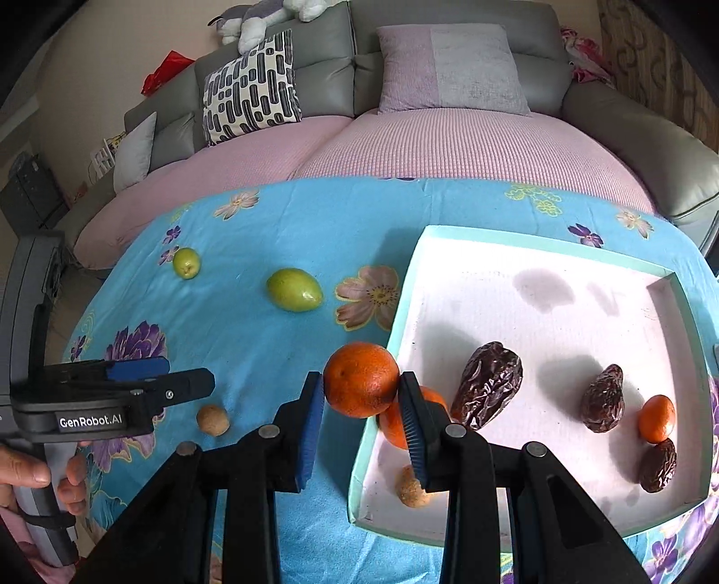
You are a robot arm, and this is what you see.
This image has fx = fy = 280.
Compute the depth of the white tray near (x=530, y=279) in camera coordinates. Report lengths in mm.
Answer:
Roughly 207 millimetres from the viewpoint.
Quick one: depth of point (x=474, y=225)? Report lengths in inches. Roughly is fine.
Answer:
It's 10 inches away.
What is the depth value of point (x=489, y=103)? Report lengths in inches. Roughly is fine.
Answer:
19 inches or so.
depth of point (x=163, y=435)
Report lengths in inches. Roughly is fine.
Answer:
The camera is 7 inches from point (x=163, y=435).
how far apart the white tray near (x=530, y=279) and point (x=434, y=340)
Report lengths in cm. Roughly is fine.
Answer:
About 11 centimetres apart.
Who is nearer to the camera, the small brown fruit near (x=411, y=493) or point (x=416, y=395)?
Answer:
Point (x=416, y=395), I think.
